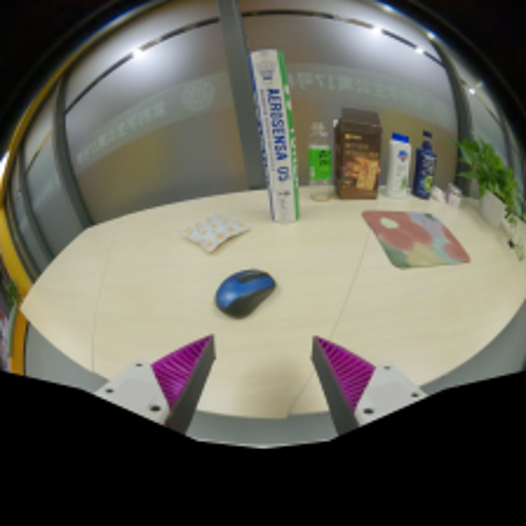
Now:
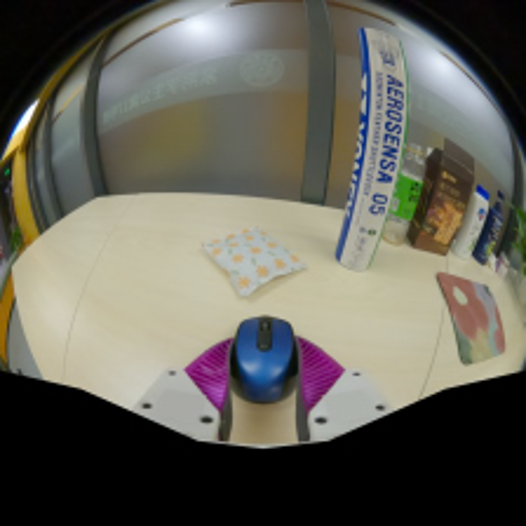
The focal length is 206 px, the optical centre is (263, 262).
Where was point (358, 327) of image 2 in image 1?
[287, 254]
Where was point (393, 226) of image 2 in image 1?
[318, 188]
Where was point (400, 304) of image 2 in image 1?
[322, 236]
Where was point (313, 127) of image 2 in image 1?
[244, 132]
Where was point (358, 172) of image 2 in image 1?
[265, 158]
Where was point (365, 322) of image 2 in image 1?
[293, 250]
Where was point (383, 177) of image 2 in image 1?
[281, 156]
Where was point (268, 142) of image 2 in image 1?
[215, 151]
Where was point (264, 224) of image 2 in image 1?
[221, 211]
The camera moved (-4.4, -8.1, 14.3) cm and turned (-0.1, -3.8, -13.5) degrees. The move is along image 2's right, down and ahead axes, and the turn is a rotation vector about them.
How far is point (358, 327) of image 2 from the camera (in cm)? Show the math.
In image 1: (287, 254)
Lens distortion: too large to triangulate
Depth ≈ 22.3 cm
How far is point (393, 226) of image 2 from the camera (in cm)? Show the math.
In image 1: (318, 188)
Lens distortion: too large to triangulate
Depth ≈ 34.1 cm
